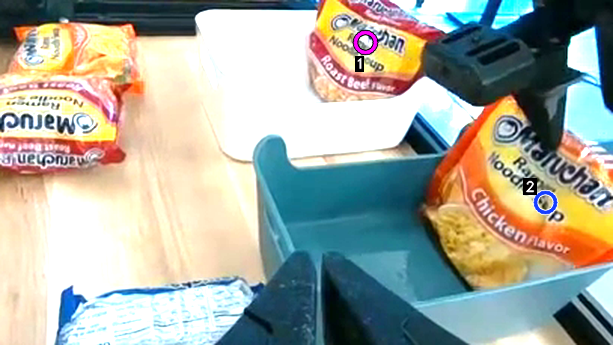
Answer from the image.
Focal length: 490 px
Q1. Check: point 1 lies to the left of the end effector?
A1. Nope.

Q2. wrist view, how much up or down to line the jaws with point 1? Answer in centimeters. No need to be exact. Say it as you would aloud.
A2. Two centimetres up.

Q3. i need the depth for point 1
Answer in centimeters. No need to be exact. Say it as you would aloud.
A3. Forty-five centimetres.

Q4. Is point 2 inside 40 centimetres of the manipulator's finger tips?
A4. Yep.

